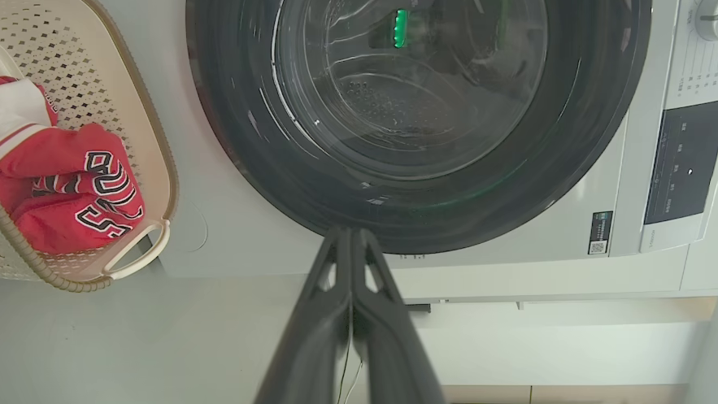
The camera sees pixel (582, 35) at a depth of 14.8 inches.
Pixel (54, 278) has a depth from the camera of 11.8 inches.
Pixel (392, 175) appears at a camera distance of 19.1 inches.
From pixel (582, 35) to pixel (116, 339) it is 25.5 inches.
